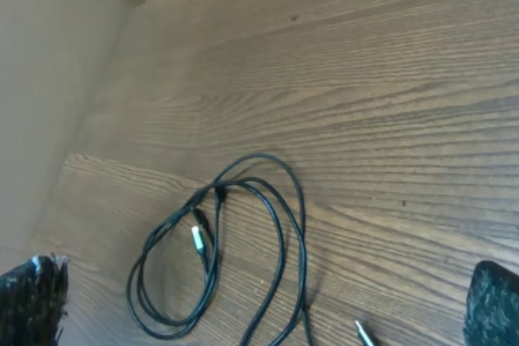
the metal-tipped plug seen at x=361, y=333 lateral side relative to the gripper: Right.
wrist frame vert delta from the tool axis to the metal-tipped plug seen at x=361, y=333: Down by 20.6cm.
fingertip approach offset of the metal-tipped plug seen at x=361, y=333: 15.7cm.
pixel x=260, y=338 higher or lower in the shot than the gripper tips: Lower.
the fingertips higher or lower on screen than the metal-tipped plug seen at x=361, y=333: Higher.
